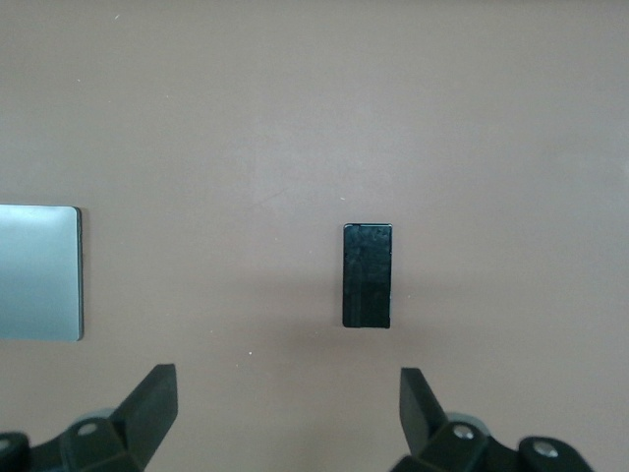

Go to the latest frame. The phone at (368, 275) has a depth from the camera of 57.1 centimeters.
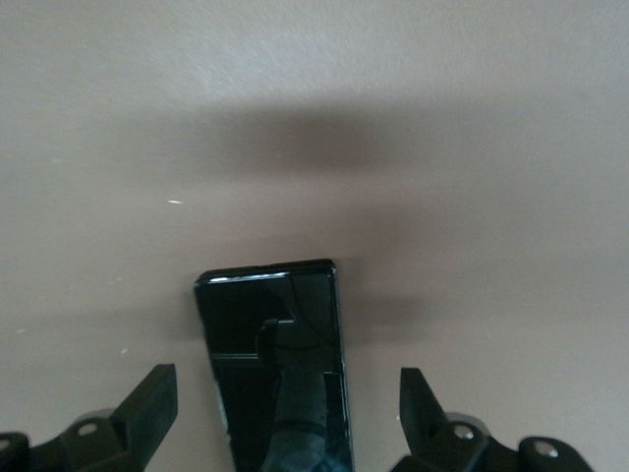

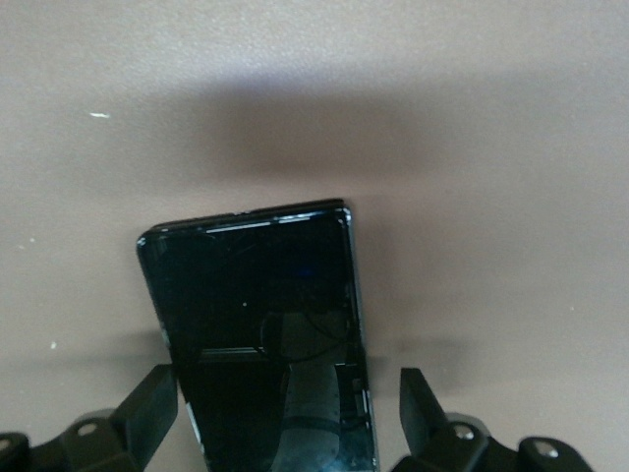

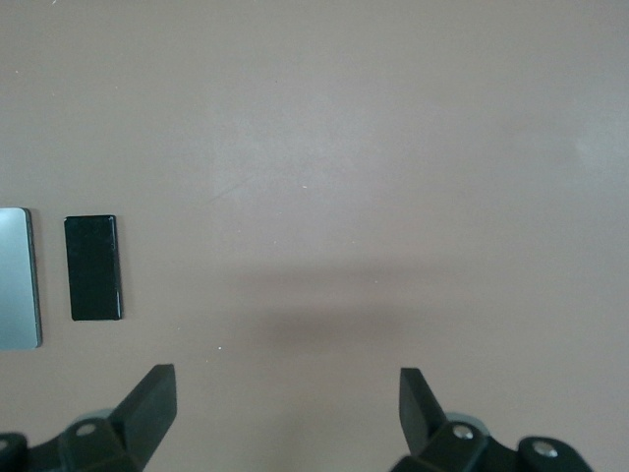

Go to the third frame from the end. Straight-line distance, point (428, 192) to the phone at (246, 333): 11.6 centimeters.
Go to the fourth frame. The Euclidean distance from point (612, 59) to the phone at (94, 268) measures 82.6 centimeters.
